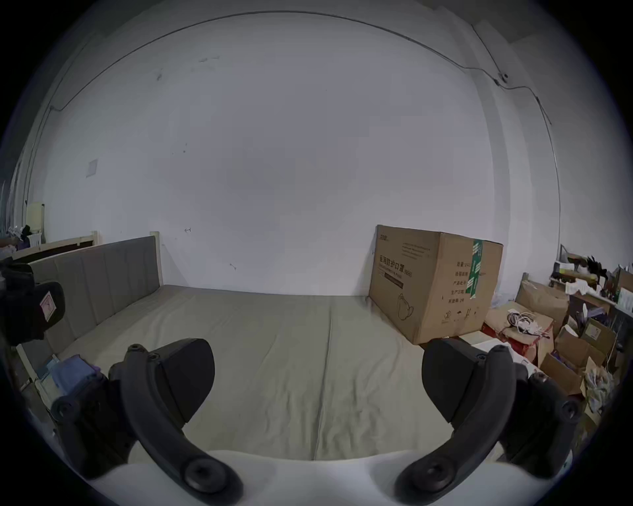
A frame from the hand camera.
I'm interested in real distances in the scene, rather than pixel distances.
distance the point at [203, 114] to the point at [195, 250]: 96.5cm
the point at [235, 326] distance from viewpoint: 74.0cm
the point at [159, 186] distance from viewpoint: 96.0cm
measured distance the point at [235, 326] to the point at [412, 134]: 163.3cm
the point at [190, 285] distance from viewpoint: 111.5cm
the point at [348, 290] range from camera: 126.0cm
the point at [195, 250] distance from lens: 108.0cm
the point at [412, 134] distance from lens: 107.2cm
